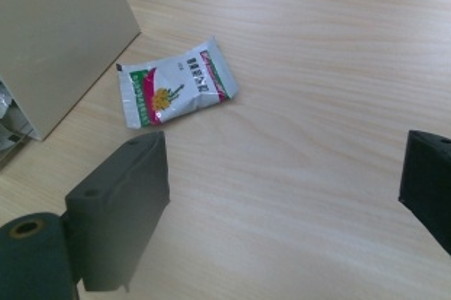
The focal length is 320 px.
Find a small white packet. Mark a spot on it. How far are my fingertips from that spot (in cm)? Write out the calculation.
Where the fingertips would meet: at (282, 147), depth ≈ 11.2 cm
Small white packet: at (173, 86), depth ≈ 23.0 cm
Forward = object depth - fingertip depth = 23.0 - 11.2 = 11.8 cm
Right of the fingertips ≈ -7.0 cm
Down from the fingertips ≈ -3.7 cm
Distance = √(forward² + right² + down²) = √(11.8² + (-7.0)² + (-3.7)²) = 14.2 cm
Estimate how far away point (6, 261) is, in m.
0.052
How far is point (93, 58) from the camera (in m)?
0.245
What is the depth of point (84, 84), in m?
0.243
